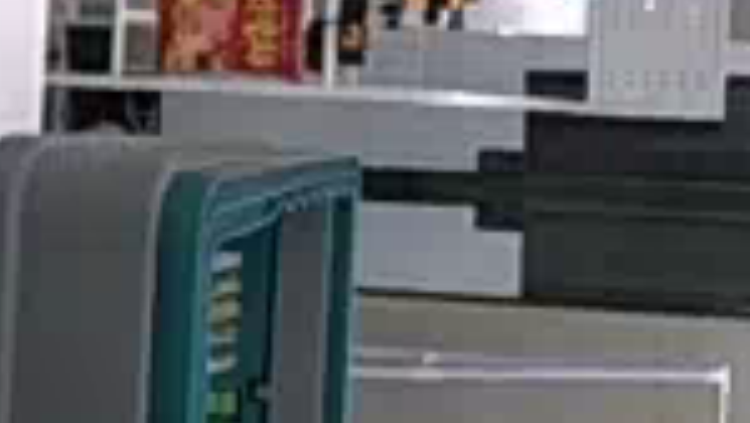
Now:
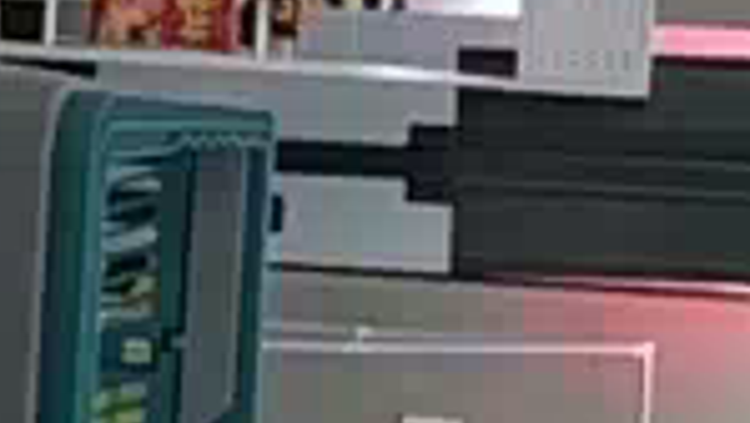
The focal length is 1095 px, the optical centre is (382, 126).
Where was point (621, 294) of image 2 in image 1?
[698, 317]
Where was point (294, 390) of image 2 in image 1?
[361, 414]
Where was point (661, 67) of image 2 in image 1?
[737, 88]
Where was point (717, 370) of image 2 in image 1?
out of view
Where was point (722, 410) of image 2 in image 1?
out of view
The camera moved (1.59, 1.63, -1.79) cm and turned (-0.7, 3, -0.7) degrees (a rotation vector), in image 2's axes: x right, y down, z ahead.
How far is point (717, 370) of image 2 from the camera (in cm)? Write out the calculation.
Same point in image 1: out of view, so can't triangulate
Depth ≈ 226.6 cm
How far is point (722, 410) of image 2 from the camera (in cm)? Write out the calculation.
Same point in image 1: out of view, so can't triangulate
Depth ≈ 226.4 cm
